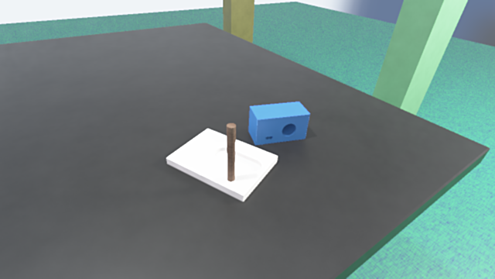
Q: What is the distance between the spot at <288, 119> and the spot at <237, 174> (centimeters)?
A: 10.5 cm
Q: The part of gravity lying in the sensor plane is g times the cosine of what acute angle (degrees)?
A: 35 deg
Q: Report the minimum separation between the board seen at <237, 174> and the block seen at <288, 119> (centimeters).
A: 1.5 cm
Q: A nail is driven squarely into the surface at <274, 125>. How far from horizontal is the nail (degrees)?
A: 0 deg
